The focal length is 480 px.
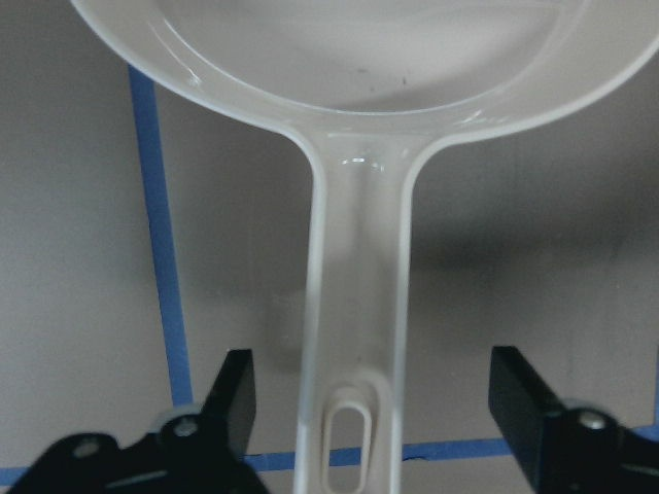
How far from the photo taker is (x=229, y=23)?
0.632 ft

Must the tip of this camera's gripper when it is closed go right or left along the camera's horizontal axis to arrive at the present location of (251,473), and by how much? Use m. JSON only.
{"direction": "left", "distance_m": 0.025}

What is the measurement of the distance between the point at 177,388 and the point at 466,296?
14.4 cm

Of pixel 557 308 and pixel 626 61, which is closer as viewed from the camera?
pixel 626 61

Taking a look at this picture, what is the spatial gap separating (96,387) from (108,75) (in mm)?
143

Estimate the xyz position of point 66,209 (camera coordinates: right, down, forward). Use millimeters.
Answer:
(-120, -16, 212)

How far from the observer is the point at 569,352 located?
0.758 feet

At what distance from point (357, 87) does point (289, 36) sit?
0.034 meters

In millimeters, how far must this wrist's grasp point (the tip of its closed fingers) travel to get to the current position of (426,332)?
75

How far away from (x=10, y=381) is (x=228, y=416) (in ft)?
0.565

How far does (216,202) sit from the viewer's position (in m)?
0.213

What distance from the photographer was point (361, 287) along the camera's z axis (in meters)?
0.147

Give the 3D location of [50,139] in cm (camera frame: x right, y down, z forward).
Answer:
(-12.3, -4.6, 20.6)

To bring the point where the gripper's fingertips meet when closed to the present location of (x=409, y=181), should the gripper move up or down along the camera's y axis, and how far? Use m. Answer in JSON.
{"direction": "up", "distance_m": 0.058}

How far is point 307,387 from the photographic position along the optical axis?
0.144 meters

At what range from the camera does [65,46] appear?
199mm

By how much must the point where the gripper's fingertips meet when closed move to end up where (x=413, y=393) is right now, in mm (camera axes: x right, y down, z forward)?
(25, 33, 74)

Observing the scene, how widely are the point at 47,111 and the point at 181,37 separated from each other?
0.067 m

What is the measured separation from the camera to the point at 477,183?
214 mm

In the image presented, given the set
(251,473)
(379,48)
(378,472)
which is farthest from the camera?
(379,48)

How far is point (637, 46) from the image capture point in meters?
0.162

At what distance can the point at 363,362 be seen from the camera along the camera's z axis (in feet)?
0.478

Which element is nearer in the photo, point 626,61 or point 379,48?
point 626,61

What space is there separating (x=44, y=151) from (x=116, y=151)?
31 millimetres

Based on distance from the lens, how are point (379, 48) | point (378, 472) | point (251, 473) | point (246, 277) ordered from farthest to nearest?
point (246, 277)
point (379, 48)
point (378, 472)
point (251, 473)

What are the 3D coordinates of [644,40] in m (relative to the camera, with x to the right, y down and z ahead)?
(0.105, -0.070, 0.164)

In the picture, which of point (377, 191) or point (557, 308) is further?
point (557, 308)
